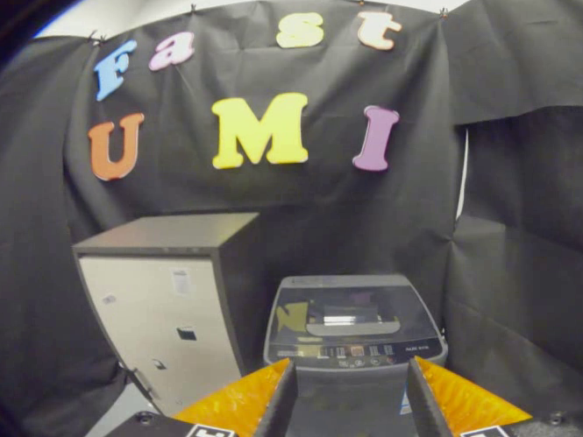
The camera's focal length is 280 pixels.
which one closer to camera, the taller cabinet at pixel (170, 320) or the small grey top-loading washing machine at pixel (351, 372)? Reply in plain English.
The small grey top-loading washing machine, by the look of it.
which one closer to camera, the spot at pixel (480, 84) or the spot at pixel (216, 348)? Reply in plain English.
The spot at pixel (216, 348), by the look of it.
which one closer to camera, the spot at pixel (231, 188) or the spot at pixel (507, 195)? Reply in plain English.
The spot at pixel (507, 195), by the look of it.
which one closer to camera, the spot at pixel (469, 350) or the spot at pixel (385, 377)? Reply in plain English.
The spot at pixel (385, 377), by the look of it.
